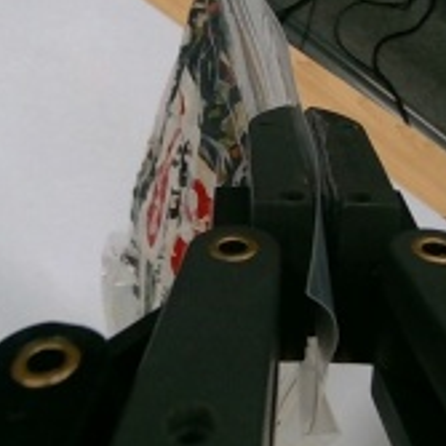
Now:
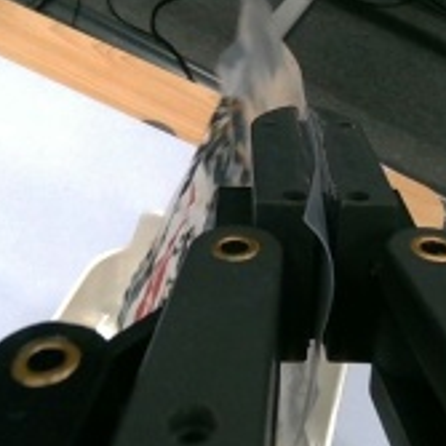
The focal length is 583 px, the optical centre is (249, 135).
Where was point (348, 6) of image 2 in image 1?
out of view
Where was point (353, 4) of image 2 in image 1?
out of view
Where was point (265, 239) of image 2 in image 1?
on the gripper
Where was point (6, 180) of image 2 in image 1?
hidden
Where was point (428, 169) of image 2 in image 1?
out of view
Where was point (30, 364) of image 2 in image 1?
on the gripper
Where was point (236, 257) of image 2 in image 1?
on the gripper
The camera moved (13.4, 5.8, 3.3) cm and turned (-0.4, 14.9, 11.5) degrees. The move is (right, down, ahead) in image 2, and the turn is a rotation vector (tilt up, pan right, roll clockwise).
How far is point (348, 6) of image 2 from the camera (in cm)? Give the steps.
Match in image 1: out of view, so can't triangulate
Estimated depth: about 176.7 cm
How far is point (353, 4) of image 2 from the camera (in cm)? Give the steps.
Match in image 1: out of view, so can't triangulate
Estimated depth: about 178.1 cm
